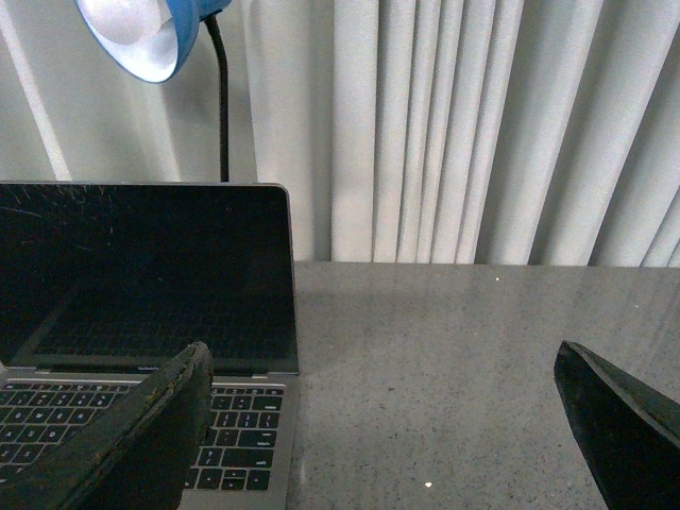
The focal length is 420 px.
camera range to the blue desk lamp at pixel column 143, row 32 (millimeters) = 345
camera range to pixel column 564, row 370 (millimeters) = 98
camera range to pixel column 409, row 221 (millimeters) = 595
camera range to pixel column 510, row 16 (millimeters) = 443
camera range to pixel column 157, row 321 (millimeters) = 396
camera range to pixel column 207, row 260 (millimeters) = 352
